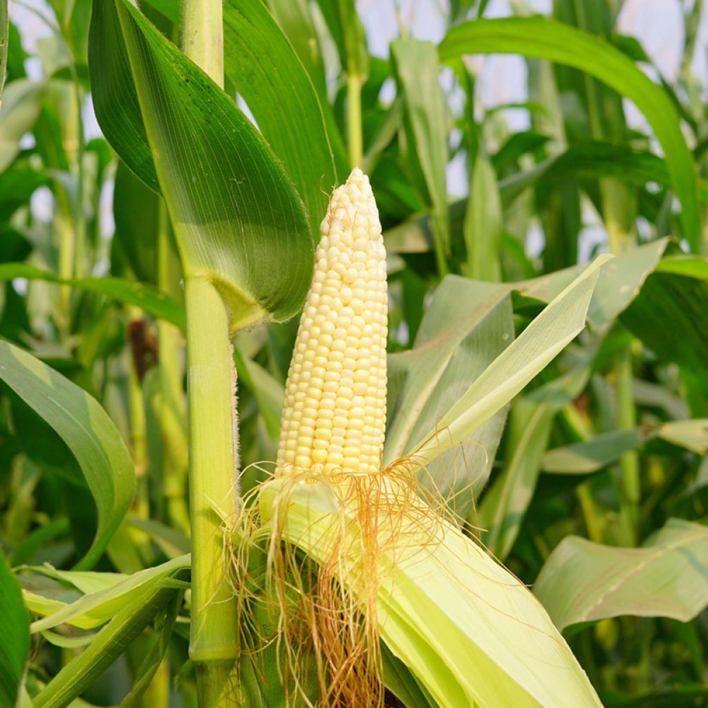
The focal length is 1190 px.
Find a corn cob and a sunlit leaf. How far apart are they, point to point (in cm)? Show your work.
Corn cob: pixel (341, 344), depth ≈ 58.9 cm
Sunlit leaf: pixel (517, 364), depth ≈ 57.7 cm
Gap across the image ≈ 8.6 cm
Depth gap = 58.9 - 57.7 = 1.2 cm
Straight-line distance = √(gap across the image² + depth gap²) = √(8.6² + 1.2²) = 8.7 cm
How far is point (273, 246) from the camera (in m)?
0.597
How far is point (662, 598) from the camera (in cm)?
71.6
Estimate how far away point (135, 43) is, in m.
0.589
